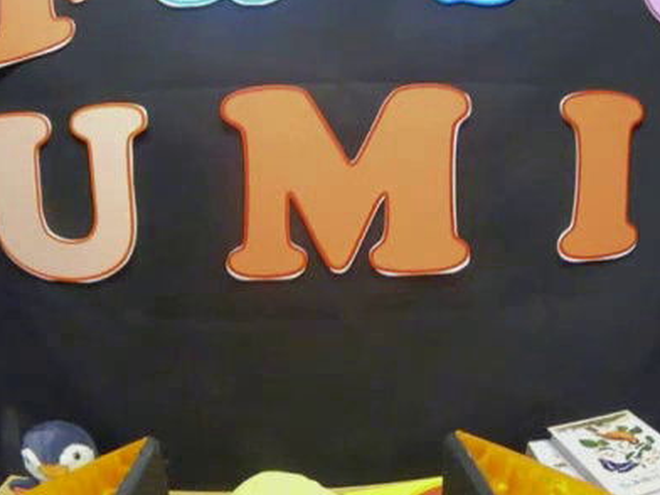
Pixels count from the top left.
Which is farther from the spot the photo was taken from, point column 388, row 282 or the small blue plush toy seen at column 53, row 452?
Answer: point column 388, row 282
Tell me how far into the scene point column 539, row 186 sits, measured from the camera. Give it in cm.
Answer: 82 cm
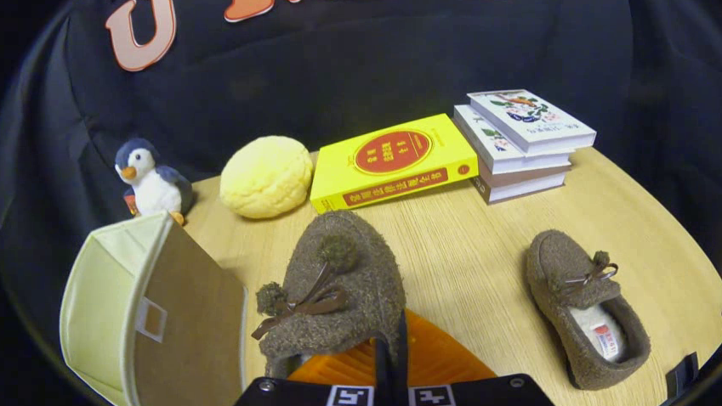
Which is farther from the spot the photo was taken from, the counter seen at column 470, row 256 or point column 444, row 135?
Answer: point column 444, row 135
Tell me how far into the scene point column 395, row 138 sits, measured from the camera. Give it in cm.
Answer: 50 cm
